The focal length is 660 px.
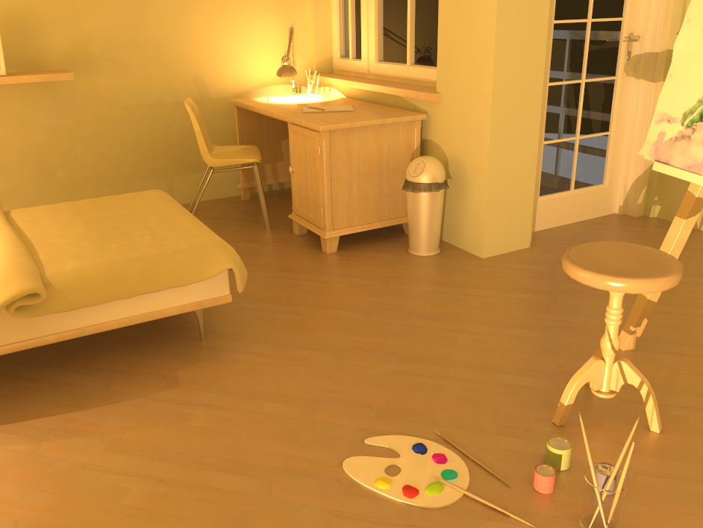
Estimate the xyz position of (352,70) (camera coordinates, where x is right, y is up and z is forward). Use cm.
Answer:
(1, 137, 467)

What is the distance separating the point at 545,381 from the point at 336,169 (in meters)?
1.71

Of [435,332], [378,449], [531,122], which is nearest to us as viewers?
[378,449]

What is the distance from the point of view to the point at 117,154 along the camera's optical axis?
442 cm

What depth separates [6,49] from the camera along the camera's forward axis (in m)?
3.91

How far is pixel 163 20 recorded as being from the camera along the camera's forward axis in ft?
14.1

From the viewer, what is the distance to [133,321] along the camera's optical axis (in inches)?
99.5

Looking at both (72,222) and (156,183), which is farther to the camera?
(156,183)

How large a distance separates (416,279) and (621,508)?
178 cm

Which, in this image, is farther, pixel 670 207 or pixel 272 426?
pixel 670 207

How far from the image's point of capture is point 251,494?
1889mm

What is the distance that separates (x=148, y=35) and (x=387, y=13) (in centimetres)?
156

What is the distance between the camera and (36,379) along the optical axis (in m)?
2.50

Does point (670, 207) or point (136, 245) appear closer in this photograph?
point (136, 245)

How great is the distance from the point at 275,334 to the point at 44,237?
104 centimetres

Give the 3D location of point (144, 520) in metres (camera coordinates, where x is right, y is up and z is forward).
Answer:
(-0.56, -0.70, 1.79)

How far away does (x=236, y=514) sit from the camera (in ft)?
5.94

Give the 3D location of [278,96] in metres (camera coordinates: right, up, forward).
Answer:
(-0.51, 1.18, 4.64)

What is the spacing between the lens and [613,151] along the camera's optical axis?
414cm

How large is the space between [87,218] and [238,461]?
152cm

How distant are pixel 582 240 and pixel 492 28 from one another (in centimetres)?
137

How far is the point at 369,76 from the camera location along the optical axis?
4535 millimetres

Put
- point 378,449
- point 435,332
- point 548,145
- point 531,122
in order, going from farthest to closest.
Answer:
point 548,145 > point 531,122 > point 435,332 > point 378,449
